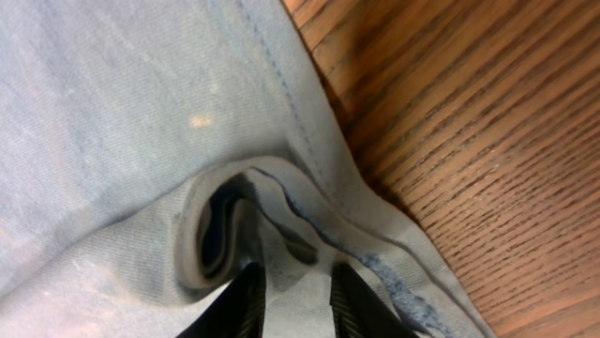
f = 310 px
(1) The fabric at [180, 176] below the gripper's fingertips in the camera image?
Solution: No.
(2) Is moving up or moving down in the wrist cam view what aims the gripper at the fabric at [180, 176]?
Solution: Up.
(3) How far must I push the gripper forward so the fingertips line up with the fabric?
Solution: Around 1.6 cm.
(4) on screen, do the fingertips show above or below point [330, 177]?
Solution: Below.
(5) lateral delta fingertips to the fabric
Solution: Left 3.8 cm.
